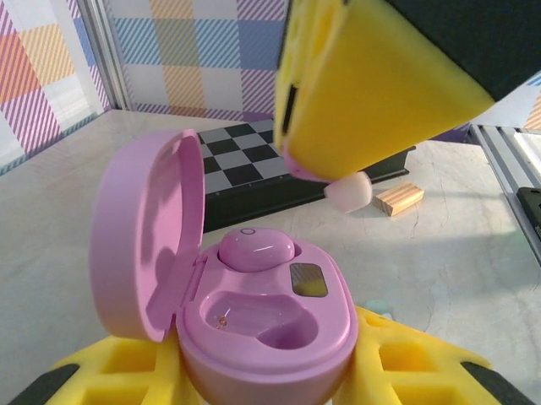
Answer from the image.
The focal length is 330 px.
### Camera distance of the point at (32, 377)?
25.5 centimeters

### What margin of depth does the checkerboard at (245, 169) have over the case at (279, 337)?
34.6 centimeters

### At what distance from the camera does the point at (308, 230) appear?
38.3 centimeters

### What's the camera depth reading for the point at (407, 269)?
33.4 centimeters

